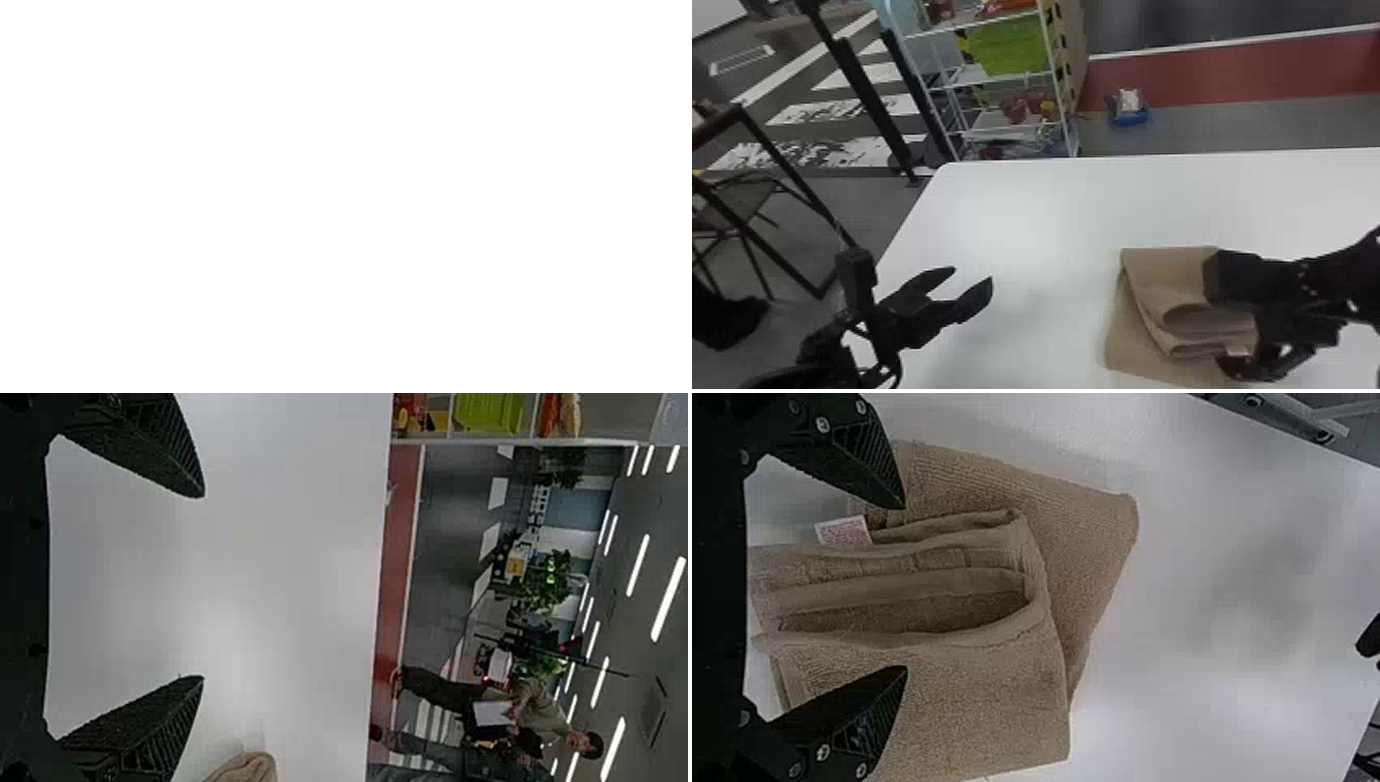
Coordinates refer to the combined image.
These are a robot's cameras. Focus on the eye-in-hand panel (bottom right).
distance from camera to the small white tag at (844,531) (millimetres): 195
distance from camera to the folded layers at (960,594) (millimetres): 221
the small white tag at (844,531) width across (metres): 0.014
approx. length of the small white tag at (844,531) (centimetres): 2.7
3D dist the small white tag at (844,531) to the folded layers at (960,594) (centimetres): 7.4
